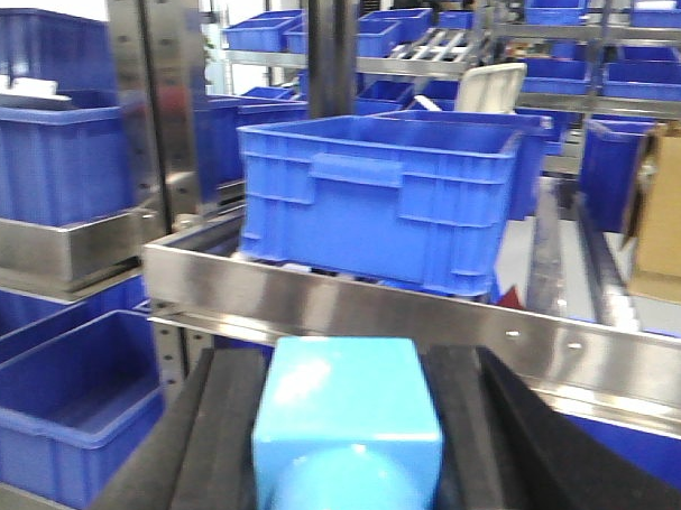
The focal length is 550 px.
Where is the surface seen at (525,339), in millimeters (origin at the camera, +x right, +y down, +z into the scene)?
(208, 95, 632)

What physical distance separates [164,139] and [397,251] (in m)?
0.38

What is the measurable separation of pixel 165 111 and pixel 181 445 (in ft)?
2.44

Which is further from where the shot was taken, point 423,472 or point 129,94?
point 129,94

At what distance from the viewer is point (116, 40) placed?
28.65 inches

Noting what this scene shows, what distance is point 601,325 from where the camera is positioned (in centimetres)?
62.3

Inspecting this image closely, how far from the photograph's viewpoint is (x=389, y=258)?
0.65 metres

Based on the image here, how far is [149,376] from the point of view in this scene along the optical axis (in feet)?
5.09

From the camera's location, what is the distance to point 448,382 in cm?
10.4

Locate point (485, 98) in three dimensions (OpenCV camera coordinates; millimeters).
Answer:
(689, -750, 2633)

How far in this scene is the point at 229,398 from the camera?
98 millimetres

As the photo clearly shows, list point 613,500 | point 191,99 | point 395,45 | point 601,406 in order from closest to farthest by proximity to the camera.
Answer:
point 613,500 < point 601,406 < point 191,99 < point 395,45

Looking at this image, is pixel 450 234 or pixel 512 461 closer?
pixel 512 461

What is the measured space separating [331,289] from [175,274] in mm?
220

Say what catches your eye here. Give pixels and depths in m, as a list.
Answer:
- blue bin [376, 201]: 0.630 m
- light-blue block [348, 396]: 0.097 m

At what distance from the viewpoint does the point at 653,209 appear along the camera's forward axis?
0.64 metres

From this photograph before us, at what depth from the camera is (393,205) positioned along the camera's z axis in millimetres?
626

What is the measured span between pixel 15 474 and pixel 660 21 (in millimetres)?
3319
